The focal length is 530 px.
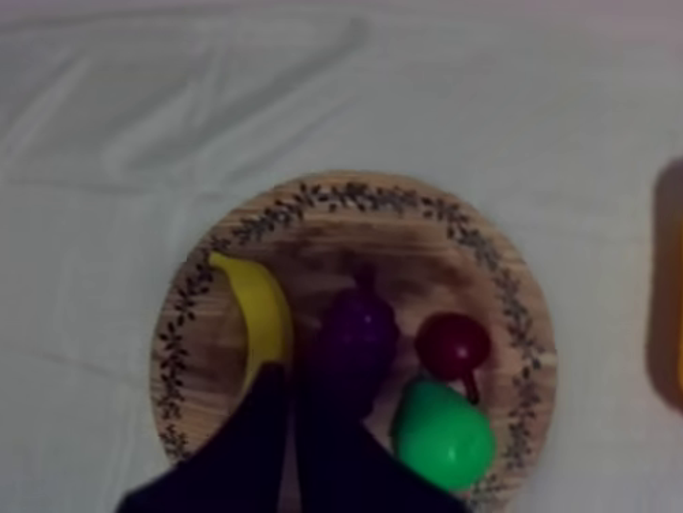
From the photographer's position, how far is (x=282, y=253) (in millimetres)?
404

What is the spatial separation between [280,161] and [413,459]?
0.25 m

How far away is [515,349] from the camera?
0.37 m

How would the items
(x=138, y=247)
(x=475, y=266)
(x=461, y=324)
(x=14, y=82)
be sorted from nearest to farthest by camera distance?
(x=461, y=324) → (x=475, y=266) → (x=138, y=247) → (x=14, y=82)

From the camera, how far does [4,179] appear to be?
450 mm

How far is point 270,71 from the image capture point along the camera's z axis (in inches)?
17.40

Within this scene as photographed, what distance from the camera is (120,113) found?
0.45 m

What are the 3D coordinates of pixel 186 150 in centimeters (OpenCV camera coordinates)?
(-13.2, -9.1, 43.4)

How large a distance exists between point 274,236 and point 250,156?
7.5cm

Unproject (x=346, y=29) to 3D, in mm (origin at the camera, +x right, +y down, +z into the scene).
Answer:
(7, -203, 444)

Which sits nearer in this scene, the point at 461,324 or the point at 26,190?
the point at 461,324

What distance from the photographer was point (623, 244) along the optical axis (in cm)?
38.4

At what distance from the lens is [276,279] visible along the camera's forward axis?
383mm

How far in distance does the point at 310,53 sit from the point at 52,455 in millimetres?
421

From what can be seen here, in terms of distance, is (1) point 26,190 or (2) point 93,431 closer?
(2) point 93,431

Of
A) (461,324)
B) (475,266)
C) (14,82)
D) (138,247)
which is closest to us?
(461,324)

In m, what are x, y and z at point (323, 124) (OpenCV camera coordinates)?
(-0.014, -0.108, 0.427)

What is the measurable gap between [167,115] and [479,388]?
345 mm

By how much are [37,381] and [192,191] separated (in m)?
0.22

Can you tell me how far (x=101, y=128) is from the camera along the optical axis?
448 mm

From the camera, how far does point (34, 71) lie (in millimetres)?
473

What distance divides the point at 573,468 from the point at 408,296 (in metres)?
0.19

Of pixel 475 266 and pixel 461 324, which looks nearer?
pixel 461 324
